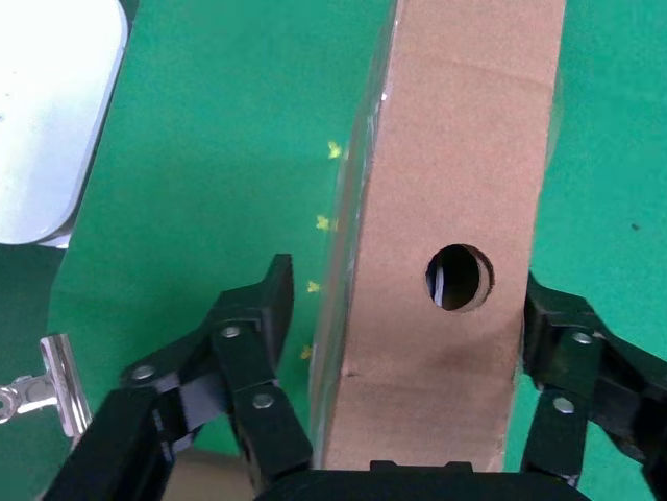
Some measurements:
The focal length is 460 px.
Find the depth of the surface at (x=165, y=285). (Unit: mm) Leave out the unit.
360
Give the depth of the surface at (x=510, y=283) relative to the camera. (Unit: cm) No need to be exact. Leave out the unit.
13
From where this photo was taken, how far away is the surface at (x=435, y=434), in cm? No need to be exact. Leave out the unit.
12
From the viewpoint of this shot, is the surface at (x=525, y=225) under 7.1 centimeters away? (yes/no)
No.
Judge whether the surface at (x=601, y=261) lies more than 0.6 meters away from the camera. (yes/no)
No.
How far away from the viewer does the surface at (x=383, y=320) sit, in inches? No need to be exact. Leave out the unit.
5
